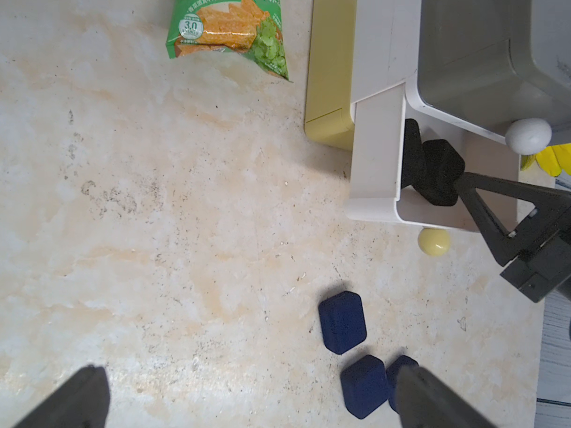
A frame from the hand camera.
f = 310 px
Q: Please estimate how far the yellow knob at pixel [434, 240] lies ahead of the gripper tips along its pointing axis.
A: 19.6 cm from the fingertips.
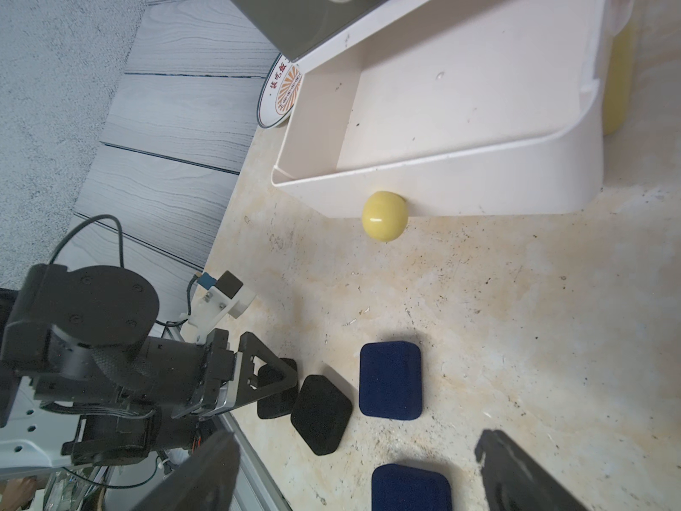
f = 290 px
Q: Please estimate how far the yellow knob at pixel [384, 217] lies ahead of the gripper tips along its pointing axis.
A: 9.8 cm from the fingertips.
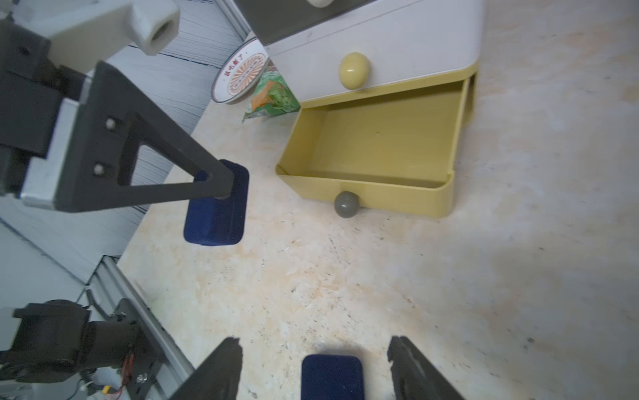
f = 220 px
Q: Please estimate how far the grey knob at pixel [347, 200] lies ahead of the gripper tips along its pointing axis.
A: 15.8 cm from the fingertips.
